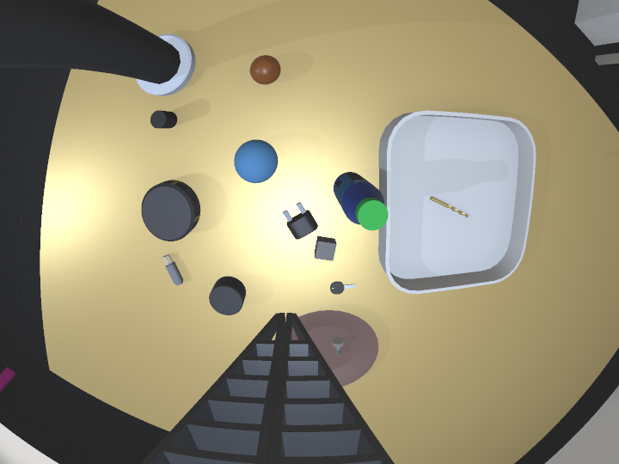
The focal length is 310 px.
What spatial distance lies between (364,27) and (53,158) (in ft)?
1.770

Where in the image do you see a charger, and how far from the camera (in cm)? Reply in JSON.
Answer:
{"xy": [301, 222], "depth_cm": 41.7}

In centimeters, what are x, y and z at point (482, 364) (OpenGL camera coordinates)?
(37.6, -28.8, -55.5)

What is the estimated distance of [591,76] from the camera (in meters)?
1.094

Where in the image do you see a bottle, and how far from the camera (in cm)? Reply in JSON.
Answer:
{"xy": [360, 201], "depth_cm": 29.9}

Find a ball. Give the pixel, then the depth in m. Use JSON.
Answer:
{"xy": [255, 161], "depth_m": 0.359}

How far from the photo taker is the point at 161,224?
402mm

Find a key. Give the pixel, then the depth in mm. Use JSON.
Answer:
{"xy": [340, 287], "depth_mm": 476}

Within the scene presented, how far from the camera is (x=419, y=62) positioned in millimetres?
374

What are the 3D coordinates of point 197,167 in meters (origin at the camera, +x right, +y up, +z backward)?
(-0.160, 0.091, -0.414)

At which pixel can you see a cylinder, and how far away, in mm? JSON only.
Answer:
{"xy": [228, 296], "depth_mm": 441}

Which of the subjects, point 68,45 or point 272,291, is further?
point 272,291

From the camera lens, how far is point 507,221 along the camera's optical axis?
17.69 inches

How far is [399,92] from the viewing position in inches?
15.27

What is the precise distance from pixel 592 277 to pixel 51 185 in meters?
1.140

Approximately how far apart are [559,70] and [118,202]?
78.5 cm

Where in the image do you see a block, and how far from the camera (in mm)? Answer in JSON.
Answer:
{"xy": [325, 248], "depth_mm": 433}

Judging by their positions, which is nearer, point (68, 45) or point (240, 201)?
point (68, 45)

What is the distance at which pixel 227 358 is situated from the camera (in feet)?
1.710

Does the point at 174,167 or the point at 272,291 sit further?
the point at 272,291

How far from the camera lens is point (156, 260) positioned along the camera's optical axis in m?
0.457

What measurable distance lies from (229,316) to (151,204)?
222 mm

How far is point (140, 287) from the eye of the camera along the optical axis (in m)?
0.472
